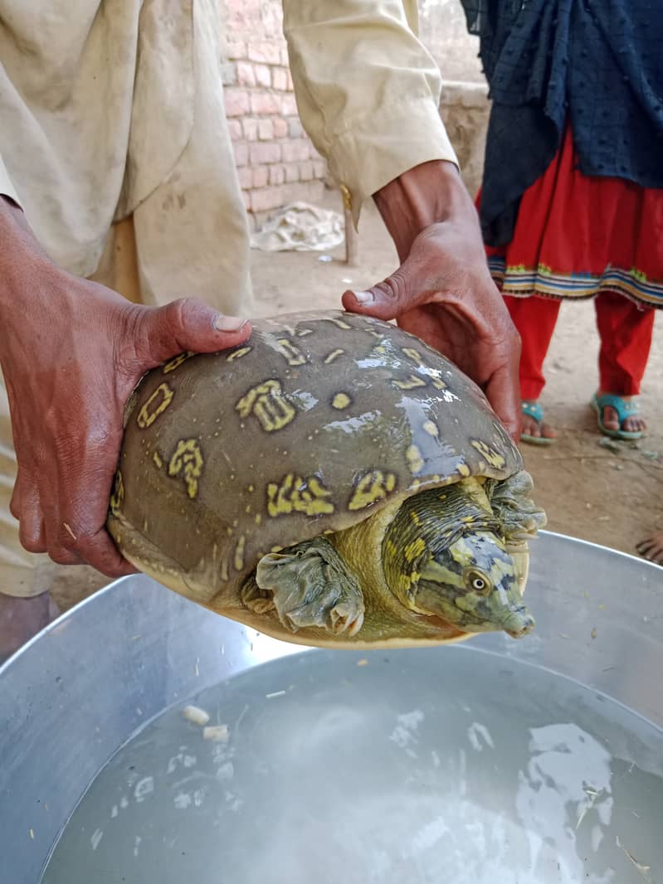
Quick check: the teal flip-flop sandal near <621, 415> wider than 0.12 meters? No
